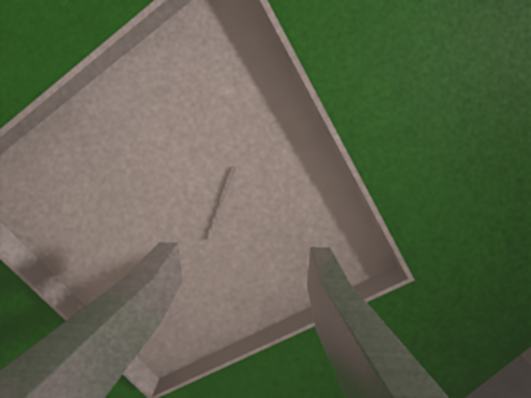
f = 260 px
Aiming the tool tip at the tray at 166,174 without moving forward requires 6.1 cm to the left and 2.2 cm up.
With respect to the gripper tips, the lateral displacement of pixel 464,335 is 17.7 cm to the right.
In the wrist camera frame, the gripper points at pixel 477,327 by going down.
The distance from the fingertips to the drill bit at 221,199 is 7.4 cm.
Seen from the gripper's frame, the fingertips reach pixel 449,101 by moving 12.3 cm to the right, 6.9 cm up and 7.8 cm forward.
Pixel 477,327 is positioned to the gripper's right.
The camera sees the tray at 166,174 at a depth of 17.8 cm.
